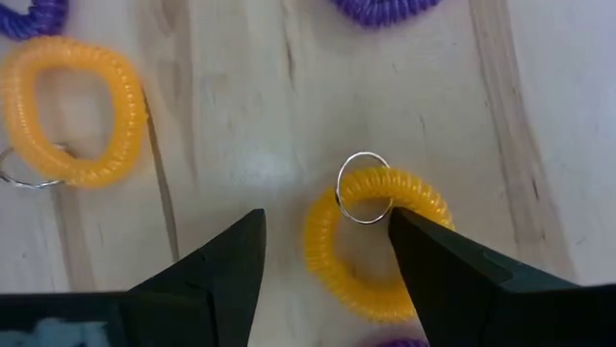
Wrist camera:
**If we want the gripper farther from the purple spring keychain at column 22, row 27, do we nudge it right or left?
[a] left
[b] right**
b

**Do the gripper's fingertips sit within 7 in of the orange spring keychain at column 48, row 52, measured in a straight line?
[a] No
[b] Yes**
b

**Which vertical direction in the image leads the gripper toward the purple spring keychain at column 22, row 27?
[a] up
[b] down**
a

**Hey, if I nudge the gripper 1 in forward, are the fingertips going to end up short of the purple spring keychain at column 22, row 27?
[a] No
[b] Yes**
a

